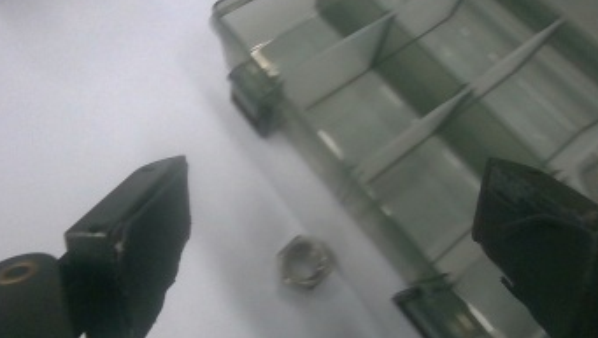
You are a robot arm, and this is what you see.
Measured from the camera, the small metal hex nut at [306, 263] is 16.7 centimetres away.
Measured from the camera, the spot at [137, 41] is 20.6 centimetres away.
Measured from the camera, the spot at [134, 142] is 18.5 centimetres away.
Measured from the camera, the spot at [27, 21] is 20.8 centimetres away.
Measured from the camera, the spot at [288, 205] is 17.8 centimetres away.
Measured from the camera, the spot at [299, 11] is 20.5 centimetres away.
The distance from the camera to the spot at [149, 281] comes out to 7.4 centimetres.
